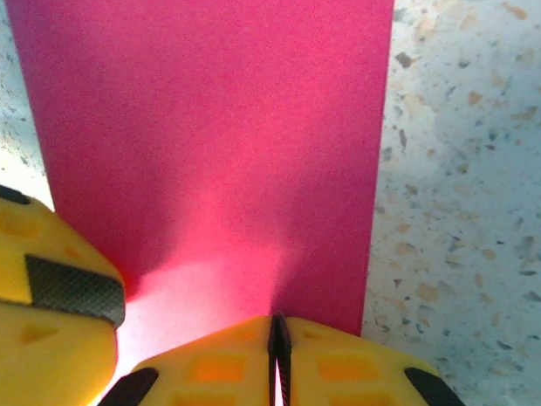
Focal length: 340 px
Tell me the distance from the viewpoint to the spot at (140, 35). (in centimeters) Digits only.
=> 8.4
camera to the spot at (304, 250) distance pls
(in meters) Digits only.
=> 0.079
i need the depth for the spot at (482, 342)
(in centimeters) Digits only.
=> 6.7
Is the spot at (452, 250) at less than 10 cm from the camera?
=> Yes.
